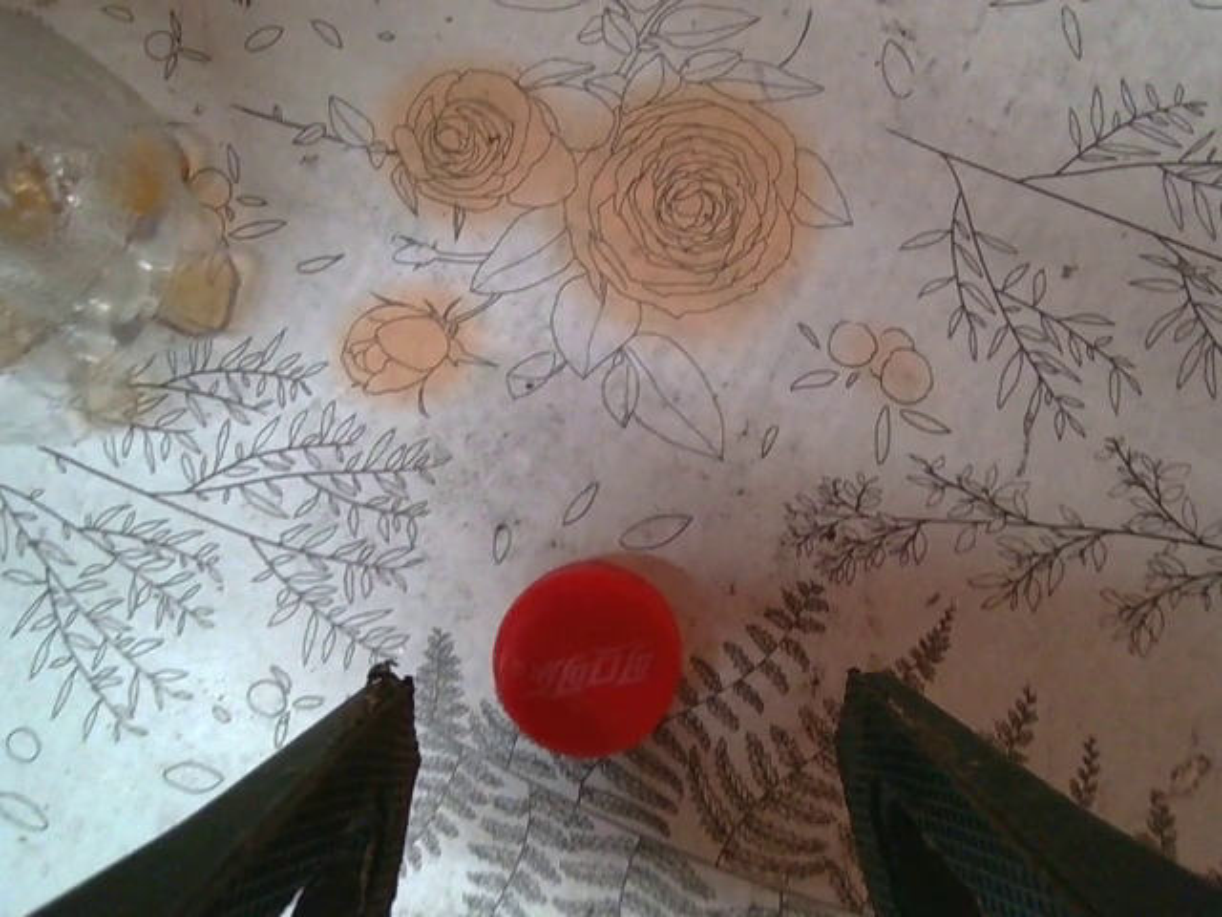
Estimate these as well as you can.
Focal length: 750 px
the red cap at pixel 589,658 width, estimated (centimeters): 2.9
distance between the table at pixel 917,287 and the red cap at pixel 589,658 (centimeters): 8.3
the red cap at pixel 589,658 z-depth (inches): 4.5
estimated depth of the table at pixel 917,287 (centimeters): 12.7
